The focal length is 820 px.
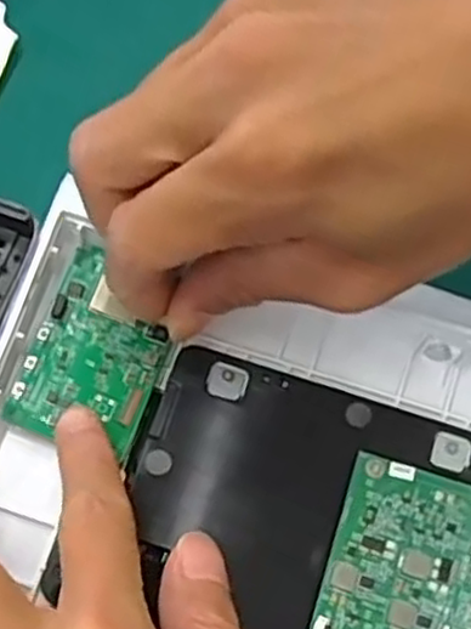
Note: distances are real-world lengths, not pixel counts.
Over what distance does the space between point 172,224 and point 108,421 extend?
7.1cm

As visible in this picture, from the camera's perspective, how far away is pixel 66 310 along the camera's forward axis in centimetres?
25.5

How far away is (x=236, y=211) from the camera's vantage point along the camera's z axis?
0.629 ft

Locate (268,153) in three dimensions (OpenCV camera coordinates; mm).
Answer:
(6, -32, 184)

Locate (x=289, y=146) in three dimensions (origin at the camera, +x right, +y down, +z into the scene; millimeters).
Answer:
(10, -33, 184)

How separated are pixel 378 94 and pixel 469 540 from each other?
124mm

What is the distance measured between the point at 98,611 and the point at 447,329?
144mm

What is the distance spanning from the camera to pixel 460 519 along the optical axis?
240 millimetres

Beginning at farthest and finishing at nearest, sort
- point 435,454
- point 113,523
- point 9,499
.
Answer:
point 435,454 > point 9,499 > point 113,523

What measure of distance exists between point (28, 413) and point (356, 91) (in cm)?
12.3

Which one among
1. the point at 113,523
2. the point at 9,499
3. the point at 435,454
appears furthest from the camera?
the point at 435,454

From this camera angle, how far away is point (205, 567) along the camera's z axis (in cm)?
20.8

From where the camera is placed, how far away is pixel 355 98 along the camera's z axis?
0.19 m

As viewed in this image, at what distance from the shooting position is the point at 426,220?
0.20m

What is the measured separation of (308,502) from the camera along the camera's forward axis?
24.0 centimetres

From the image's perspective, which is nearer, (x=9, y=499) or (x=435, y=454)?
(x=9, y=499)

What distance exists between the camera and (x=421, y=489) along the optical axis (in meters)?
0.24

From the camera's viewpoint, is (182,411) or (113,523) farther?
(182,411)

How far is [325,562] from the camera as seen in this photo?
0.23m

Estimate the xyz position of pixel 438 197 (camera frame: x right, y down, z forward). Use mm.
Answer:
(44, -24, 200)

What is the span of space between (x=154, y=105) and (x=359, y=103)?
0.05 metres

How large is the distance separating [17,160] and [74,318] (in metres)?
0.07
